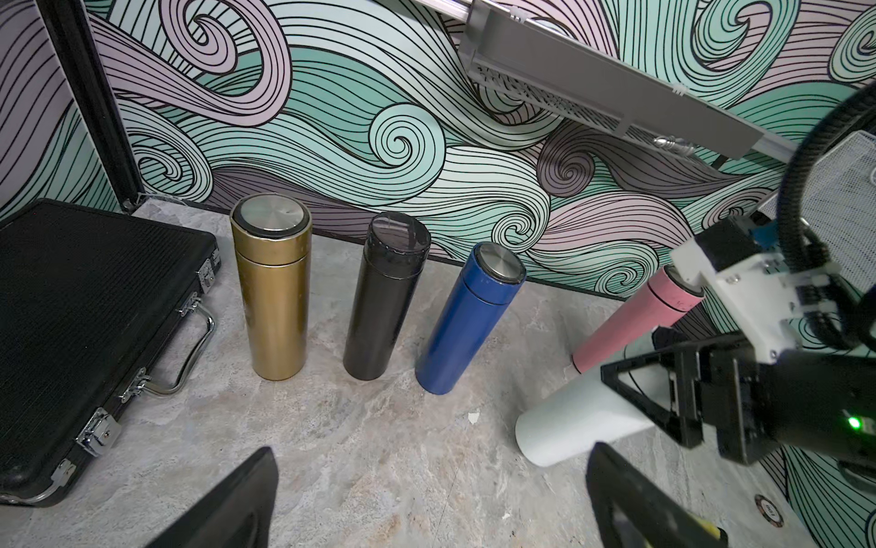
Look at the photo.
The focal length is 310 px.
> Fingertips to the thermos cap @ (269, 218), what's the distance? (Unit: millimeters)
237 mm
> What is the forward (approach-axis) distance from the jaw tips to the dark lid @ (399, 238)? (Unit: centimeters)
21.7 cm
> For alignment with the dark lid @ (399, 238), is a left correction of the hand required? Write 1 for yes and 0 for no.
1
